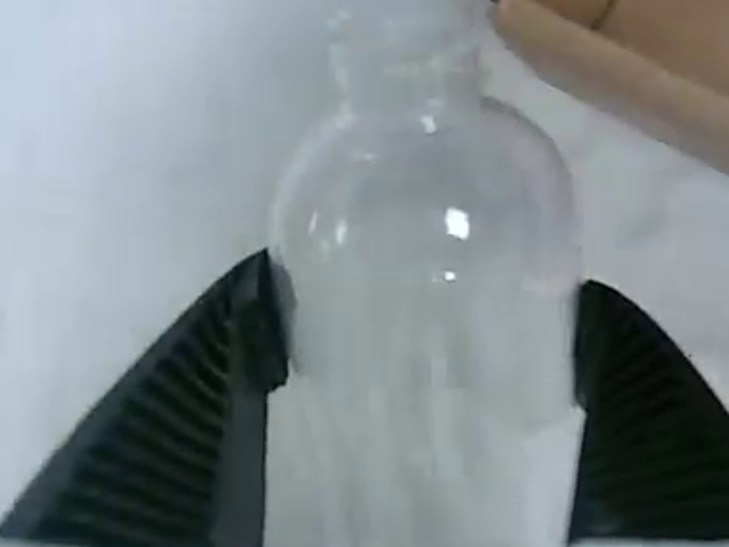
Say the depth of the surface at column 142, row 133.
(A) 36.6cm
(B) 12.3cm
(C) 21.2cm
(C) 21.2cm
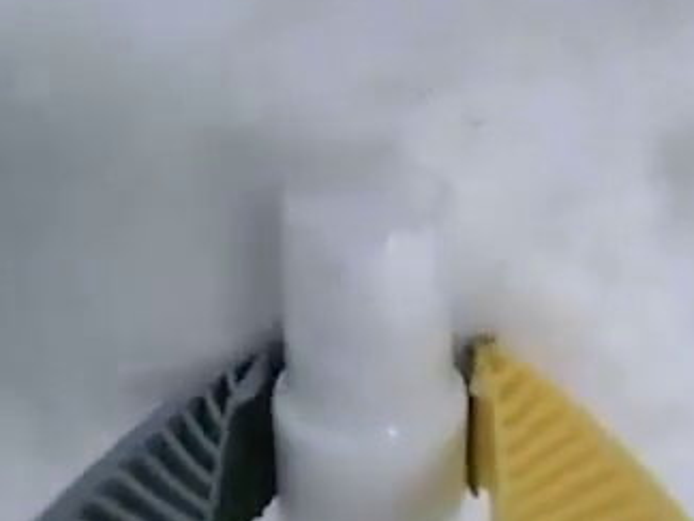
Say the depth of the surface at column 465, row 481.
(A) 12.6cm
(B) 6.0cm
(A) 12.6cm
